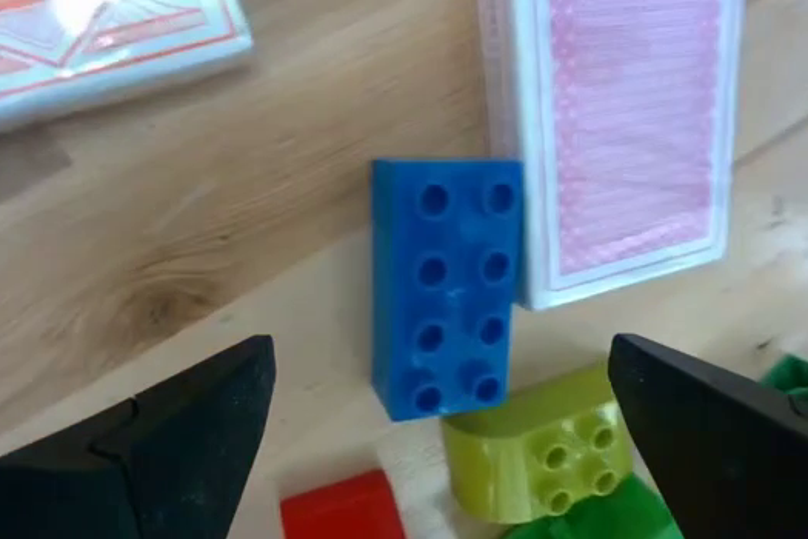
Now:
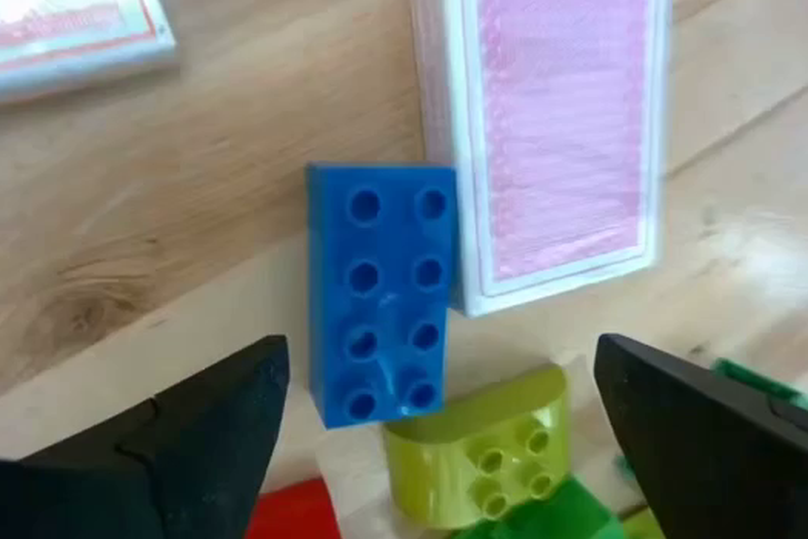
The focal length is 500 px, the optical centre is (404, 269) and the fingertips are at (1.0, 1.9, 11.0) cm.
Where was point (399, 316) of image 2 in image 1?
[465, 310]
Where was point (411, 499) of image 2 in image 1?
[470, 493]
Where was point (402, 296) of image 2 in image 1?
[469, 290]
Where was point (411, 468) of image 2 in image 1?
[471, 462]
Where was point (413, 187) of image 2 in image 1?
[481, 180]
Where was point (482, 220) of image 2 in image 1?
[549, 214]
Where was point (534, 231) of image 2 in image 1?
[601, 224]
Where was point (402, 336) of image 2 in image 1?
[468, 330]
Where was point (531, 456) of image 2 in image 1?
[595, 452]
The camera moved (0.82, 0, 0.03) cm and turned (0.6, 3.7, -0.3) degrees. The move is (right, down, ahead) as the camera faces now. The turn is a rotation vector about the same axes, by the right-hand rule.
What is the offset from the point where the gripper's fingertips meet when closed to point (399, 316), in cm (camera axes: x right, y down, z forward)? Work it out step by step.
Same point in image 1: (465, 310)
Lens distortion: small
With the camera's turn undone = (465, 310) rotated by (-0.6, -3.7, 0.3) degrees = (432, 315)
Shift in x = 432 − 399 = 33 px
Pixels from centre = 432 − 404 = 28 px
Depth = (focal length × move right − pixels from centre × move ahead) / shift = (500 × 0.82 − 28 × 0.03) / 33 = (410 − 0.84) / 33 = 409.16 / 33 = 12.4 cm
Right of the camera = (x − centre x) × depth / focal length = (399 − 404) × 12.4 / 500 = -0.1 cm
Down from the camera = (y − centre y) × depth / focal length = (316 − 269) × 12.4 / 500 = 1.2 cm
From the fingertips = (right, down, depth) − fingertips = (-0.1, 1.2, 12.4) − (1.0, 1.9, 11.0) = (-1.1, -0.7, 1.4) cm
Between the fingers? no
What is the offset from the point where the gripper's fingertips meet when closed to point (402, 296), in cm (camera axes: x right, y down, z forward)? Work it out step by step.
Same point in image 1: (469, 290)
Lens distortion: small
With the camera's turn undone = (469, 290) rotated by (-0.6, -3.7, 0.3) degrees = (436, 295)
Shift in x = 436 − 402 = 34 px
Pixels from centre = 436 − 404 = 32 px
Depth = (focal length × move right − pixels from centre × move ahead) / shift = (500 × 0.82 − 32 × 0.03) / 34 = (410 − 0.96) / 34 = 409.04 / 34 = 12.0 cm
Right of the camera = (x − centre x) × depth / focal length = (402 − 404) × 12.0 / 500 = 0.0 cm
Down from the camera = (y − centre y) × depth / focal length = (296 − 269) × 12.0 / 500 = 0.6 cm
From the fingertips = (right, down, depth) − fingertips = (0.0, 0.6, 12.0) − (1.0, 1.9, 11.0) = (-1.0, -1.3, 1.0) cm
Between the fingers? maybe
